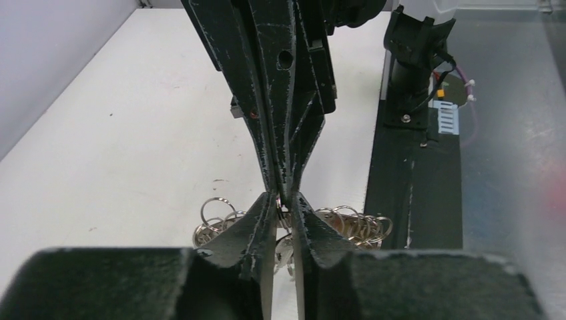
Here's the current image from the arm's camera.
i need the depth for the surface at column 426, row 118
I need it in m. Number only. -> 0.473
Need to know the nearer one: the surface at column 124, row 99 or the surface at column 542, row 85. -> surface at column 542, row 85
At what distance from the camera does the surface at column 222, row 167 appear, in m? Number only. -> 0.466
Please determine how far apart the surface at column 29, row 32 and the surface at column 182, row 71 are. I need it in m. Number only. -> 0.330
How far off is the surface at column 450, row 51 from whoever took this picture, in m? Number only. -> 0.555
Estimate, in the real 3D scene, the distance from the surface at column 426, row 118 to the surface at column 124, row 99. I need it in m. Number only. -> 0.565
